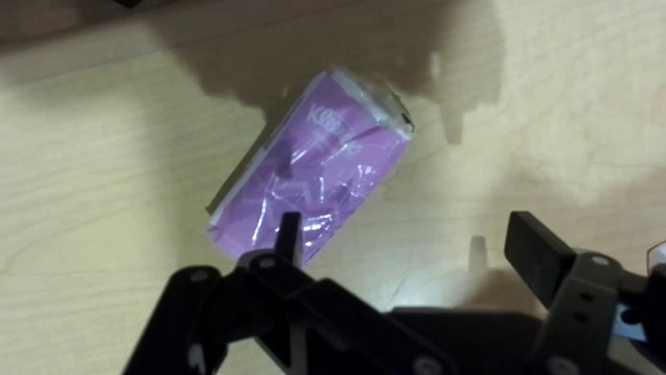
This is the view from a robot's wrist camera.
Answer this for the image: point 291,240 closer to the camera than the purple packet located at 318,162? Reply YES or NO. YES
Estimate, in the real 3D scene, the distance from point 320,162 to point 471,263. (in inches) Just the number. 4.3
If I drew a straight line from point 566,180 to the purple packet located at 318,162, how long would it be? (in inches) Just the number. 5.4
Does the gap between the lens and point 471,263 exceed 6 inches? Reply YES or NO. YES
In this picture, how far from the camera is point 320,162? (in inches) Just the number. 7.5
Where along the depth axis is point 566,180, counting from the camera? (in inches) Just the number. 8.3
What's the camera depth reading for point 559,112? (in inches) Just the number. 8.0
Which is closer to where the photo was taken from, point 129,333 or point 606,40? point 606,40
